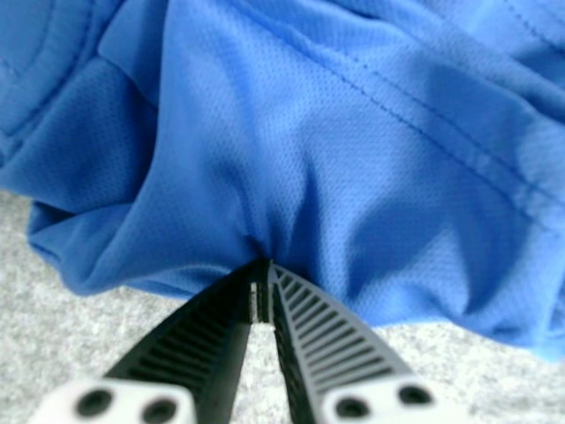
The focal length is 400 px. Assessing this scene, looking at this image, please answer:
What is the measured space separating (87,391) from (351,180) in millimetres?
81

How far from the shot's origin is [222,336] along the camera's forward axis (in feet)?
0.311

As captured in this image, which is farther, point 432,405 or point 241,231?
point 241,231

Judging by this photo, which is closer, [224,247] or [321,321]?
[321,321]

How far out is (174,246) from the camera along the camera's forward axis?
11.3 centimetres

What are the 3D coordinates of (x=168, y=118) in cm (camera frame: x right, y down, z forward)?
(-3.1, -2.5, 10.8)

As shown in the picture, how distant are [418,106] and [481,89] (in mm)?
17

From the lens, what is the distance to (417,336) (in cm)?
12.5

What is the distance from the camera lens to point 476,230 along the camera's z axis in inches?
4.52

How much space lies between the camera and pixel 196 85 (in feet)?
0.354

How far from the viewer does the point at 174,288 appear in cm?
12.2

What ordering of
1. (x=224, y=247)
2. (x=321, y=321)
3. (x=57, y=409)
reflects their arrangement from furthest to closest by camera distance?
(x=224, y=247), (x=321, y=321), (x=57, y=409)

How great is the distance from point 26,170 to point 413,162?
10.8cm

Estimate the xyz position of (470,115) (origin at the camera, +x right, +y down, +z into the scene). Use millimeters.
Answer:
(53, -27, 111)

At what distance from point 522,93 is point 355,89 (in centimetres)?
4.6

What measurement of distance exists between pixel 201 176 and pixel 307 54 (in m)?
0.044

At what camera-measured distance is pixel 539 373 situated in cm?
12.6

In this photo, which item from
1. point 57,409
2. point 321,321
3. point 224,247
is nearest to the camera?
point 57,409

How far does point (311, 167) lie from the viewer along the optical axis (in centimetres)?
11.4

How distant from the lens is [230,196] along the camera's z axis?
117 millimetres

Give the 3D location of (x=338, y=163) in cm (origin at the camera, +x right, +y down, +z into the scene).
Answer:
(1.6, -1.4, 11.4)

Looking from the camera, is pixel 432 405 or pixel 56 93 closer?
pixel 432 405
